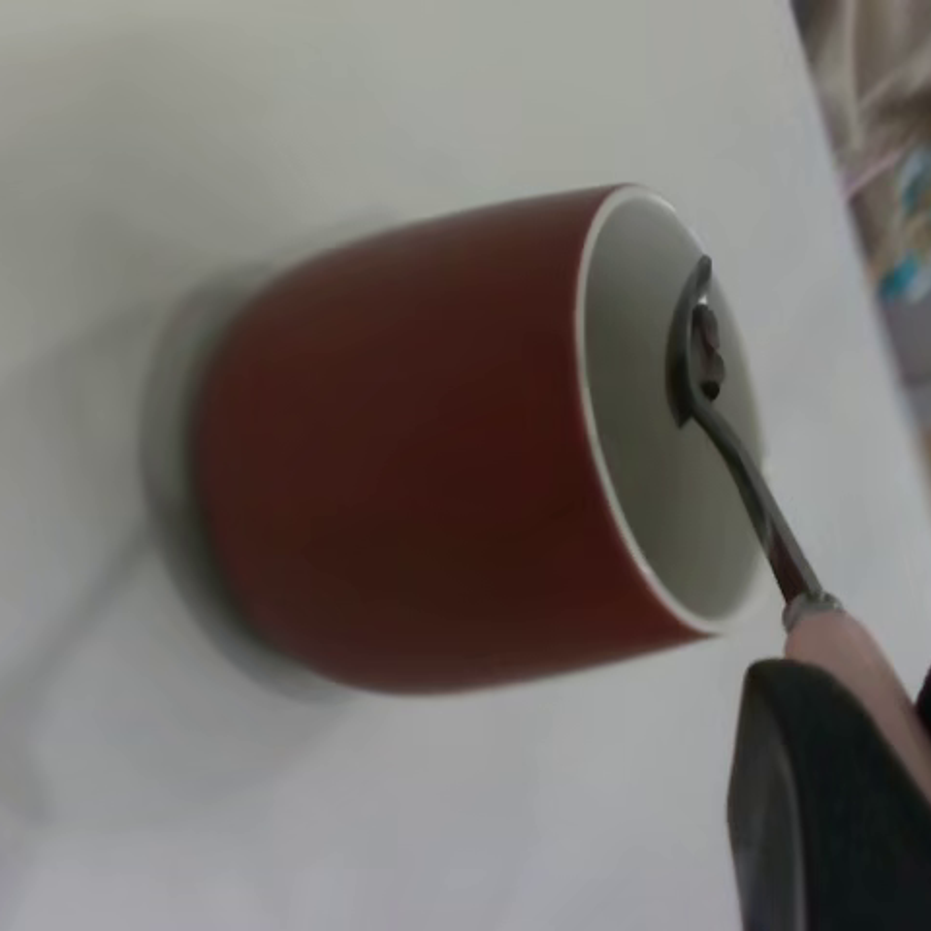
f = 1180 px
true width of the red cup (cm): 9
the red cup depth (cm): 19
